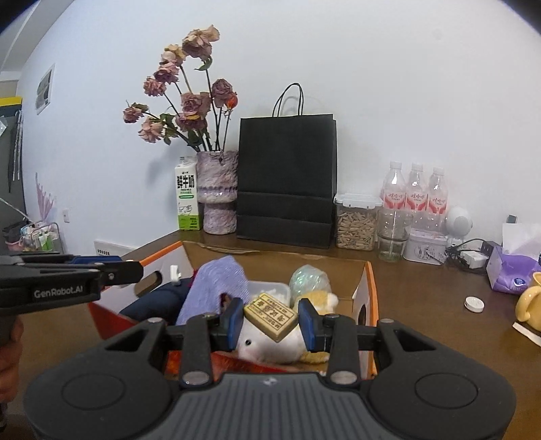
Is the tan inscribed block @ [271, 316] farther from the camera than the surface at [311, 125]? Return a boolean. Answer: false
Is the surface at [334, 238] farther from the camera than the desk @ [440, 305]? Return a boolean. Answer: true
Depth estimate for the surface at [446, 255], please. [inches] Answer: 19.5 in
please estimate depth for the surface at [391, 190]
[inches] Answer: 22.5 in
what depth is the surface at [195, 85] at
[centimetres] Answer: 69.8 cm
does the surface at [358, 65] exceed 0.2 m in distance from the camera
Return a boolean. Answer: true
